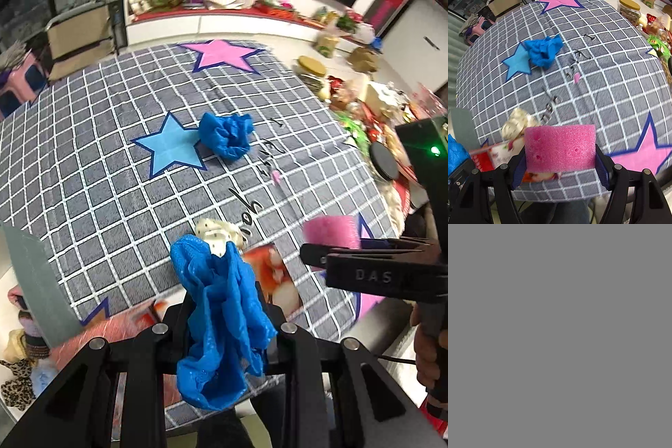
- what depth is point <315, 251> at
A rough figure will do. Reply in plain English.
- Seen from the camera, point <315, 251> lies at a depth of 16 centimetres.
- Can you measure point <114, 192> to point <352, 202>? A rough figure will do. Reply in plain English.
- The actual distance between point <114, 192> and point <352, 202> is close to 42 centimetres.
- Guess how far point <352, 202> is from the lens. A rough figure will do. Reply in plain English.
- The range from the camera to point <352, 202> is 35 centimetres.
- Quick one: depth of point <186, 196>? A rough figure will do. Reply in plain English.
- The camera depth at point <186, 196> is 30 centimetres.
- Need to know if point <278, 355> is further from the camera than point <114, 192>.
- no
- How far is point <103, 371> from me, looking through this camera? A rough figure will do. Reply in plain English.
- The z-distance from the camera to point <103, 371> is 5 centimetres.
